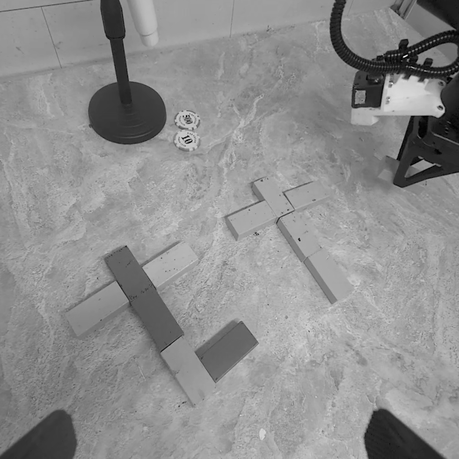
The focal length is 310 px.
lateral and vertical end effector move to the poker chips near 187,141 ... left 5.1 cm, up 1.0 cm
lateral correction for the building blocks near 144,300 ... left 8.3 cm
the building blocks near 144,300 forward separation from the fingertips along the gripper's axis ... 21.1 cm
